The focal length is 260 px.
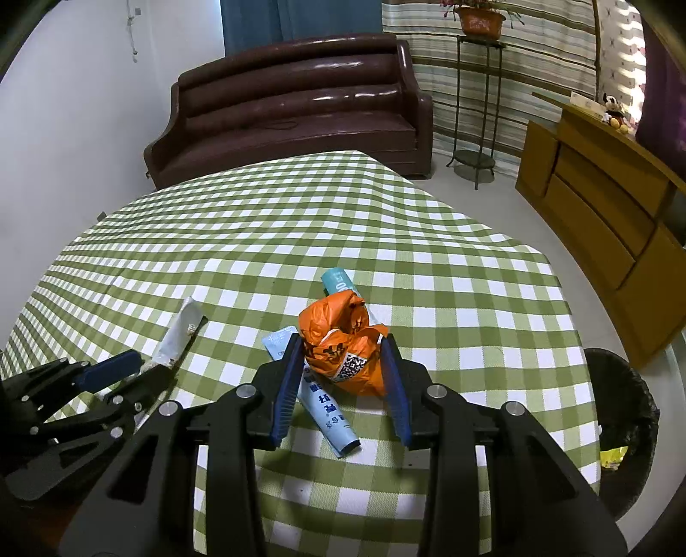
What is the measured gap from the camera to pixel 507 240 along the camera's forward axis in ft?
0.741

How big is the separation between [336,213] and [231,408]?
0.248 metres

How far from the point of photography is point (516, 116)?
120.9 centimetres

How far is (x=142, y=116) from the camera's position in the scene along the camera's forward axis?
144.1cm

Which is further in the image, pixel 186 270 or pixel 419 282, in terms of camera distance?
pixel 186 270

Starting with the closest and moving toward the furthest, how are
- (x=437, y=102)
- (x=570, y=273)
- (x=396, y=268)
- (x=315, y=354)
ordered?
(x=315, y=354) < (x=396, y=268) < (x=570, y=273) < (x=437, y=102)

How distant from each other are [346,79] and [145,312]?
6.529ft

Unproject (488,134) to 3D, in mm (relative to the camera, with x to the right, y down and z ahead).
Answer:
(993, -977, 1416)

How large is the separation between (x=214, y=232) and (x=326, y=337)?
0.765 ft

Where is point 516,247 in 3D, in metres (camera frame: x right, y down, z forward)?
(0.164, -0.029, 0.212)

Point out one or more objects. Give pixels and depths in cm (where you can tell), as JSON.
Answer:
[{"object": "plant stand", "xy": [488, 87]}, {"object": "crumpled orange bag", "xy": [343, 347], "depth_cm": 11.6}, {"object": "black trash bin", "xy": [621, 427]}, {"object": "brown sofa", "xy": [291, 115], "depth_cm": 158.3}, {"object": "wooden sideboard", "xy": [601, 206]}]

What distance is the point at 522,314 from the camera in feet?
0.509

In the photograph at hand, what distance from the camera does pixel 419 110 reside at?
1222mm

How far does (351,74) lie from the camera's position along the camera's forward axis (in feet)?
4.900

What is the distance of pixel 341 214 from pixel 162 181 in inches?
69.07

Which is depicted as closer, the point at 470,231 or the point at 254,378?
the point at 254,378

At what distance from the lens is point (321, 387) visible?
0.424ft

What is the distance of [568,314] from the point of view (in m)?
0.149
